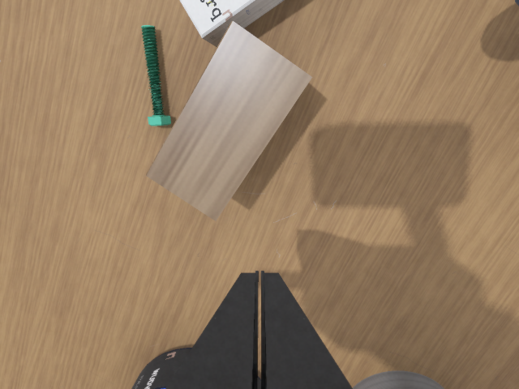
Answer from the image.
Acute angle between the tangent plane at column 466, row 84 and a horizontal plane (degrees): 0°
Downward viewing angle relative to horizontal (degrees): 72°
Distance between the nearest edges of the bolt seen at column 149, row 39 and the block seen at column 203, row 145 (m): 0.010 m
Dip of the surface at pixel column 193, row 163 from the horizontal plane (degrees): 0°
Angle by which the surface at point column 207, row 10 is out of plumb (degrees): 90°
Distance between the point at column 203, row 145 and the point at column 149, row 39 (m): 0.058 m
